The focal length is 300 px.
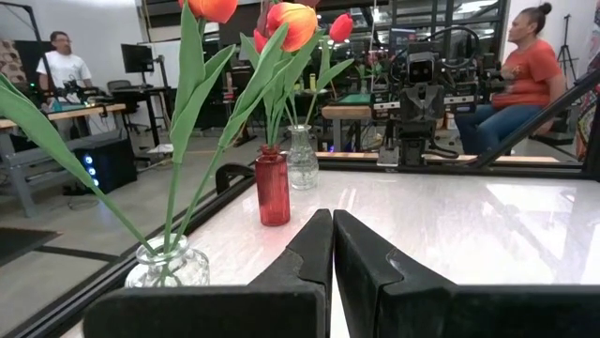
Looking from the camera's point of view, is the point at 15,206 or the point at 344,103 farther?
the point at 15,206

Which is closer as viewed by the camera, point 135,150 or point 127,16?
point 135,150

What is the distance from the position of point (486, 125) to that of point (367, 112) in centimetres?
86.3

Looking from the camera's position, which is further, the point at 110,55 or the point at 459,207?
the point at 110,55

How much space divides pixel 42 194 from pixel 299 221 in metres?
3.798

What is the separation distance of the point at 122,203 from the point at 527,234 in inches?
125.70

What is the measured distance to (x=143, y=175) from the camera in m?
3.662

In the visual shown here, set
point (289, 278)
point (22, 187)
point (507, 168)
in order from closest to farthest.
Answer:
point (289, 278) → point (507, 168) → point (22, 187)

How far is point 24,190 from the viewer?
2651 millimetres

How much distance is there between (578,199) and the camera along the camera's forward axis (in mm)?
542

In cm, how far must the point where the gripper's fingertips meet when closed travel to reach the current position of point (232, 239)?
39.8

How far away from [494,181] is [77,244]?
2.602 meters

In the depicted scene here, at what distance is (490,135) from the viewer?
2.064 meters

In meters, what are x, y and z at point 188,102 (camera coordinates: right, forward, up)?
(-0.078, 0.206, 0.047)

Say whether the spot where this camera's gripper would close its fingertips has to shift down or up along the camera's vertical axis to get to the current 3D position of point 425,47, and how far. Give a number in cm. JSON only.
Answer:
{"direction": "up", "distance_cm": 26.1}

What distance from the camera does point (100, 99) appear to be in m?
3.455

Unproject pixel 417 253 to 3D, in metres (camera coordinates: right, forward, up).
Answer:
(0.157, 0.415, -0.112)

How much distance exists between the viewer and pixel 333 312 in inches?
12.65

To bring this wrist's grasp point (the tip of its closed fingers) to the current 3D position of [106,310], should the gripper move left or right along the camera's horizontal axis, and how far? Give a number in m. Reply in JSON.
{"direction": "left", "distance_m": 0.033}

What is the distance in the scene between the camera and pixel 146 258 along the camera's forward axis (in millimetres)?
262

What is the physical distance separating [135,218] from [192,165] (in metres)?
1.391

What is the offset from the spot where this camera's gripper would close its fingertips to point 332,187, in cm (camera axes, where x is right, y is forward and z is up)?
(5.4, 55.8, -1.5)

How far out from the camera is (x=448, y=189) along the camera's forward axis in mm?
623

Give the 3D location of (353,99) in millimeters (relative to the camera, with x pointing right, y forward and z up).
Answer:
(372, 2222, 525)

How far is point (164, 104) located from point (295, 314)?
5.864 meters

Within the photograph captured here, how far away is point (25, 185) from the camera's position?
2.659 meters

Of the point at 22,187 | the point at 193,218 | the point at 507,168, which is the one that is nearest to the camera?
the point at 193,218
